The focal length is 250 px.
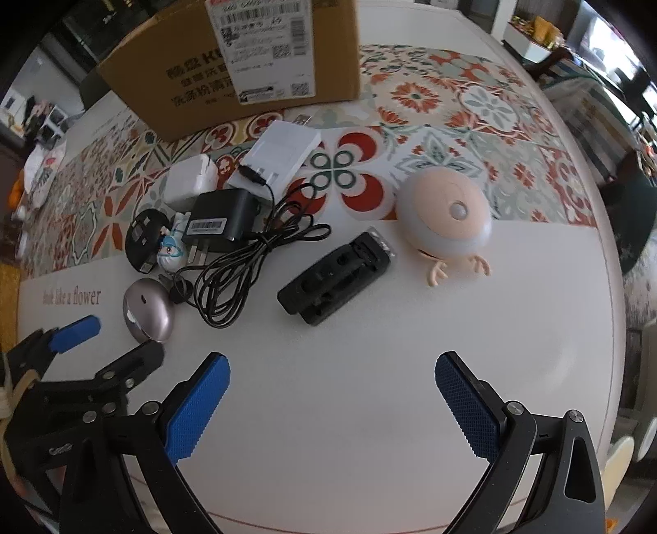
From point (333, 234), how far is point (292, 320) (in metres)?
0.07

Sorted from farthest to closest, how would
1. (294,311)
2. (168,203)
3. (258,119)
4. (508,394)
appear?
(258,119)
(168,203)
(508,394)
(294,311)

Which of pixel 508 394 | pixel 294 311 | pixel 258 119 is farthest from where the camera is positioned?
pixel 258 119

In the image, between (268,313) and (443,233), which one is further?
(268,313)

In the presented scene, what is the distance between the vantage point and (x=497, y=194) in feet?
0.57

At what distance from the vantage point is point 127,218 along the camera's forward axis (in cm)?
21.3

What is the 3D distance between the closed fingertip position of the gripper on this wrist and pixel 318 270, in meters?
0.04

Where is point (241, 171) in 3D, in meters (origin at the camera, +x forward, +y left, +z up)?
(0.175, 0.071, 0.087)

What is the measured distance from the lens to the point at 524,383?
14.5 centimetres

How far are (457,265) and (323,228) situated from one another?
101mm

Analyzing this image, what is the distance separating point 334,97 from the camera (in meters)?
0.19

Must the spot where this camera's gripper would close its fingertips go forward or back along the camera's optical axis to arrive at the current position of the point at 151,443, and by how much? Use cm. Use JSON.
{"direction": "back", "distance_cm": 8.3}

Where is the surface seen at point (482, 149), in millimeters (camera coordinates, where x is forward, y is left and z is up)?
(182, -141, 125)

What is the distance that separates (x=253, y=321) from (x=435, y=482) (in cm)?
19.0

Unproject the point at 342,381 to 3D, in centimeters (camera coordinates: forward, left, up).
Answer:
(16.2, -0.7, -6.6)

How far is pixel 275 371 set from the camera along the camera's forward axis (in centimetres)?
16.7

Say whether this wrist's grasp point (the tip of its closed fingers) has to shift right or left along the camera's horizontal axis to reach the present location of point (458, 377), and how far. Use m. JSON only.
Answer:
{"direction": "right", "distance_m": 0.048}

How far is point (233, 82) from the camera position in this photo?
6.23 inches

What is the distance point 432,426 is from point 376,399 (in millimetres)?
48

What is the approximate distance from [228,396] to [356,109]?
0.904 ft

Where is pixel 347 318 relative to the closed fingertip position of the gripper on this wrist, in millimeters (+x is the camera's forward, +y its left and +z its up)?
(40, -9, 13)

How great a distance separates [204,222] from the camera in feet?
0.53

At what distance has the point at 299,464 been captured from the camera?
6.02 inches

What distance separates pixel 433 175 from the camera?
149 mm

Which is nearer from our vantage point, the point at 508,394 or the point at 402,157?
the point at 508,394

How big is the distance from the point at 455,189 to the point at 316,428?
18.8cm
